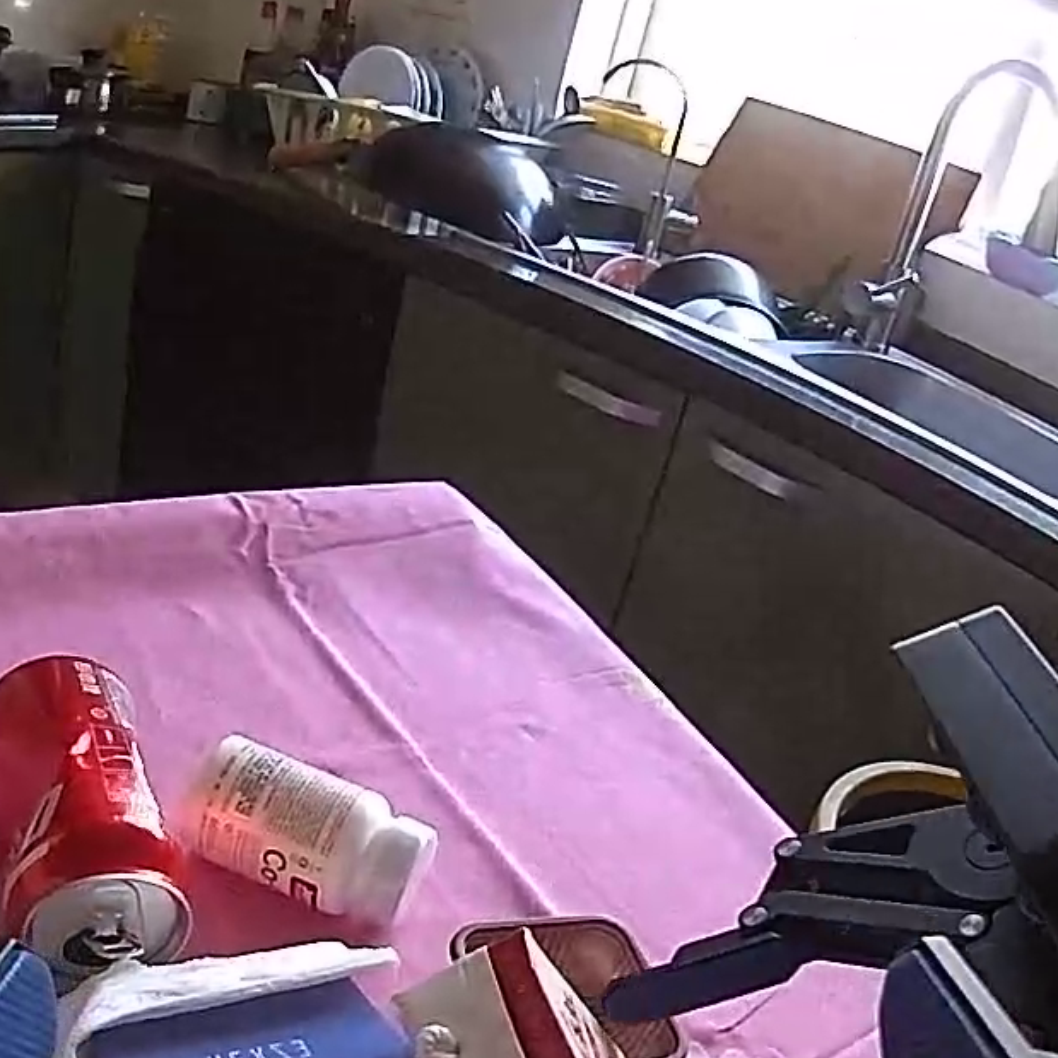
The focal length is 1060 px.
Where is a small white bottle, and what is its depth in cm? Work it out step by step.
Position in the image: (279, 824)
Edges: (198, 784), (412, 881)
Size in the image = sqrt((412 - 198)**2 + (881 - 784)**2) = 235 px
Real size ~ 8.1 cm
Depth = focal length * real size / size in the image = 1060 * 8.1 / 235 = 36.5 cm
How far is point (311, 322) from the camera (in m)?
1.280
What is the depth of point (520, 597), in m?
0.596
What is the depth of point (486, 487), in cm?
115.3
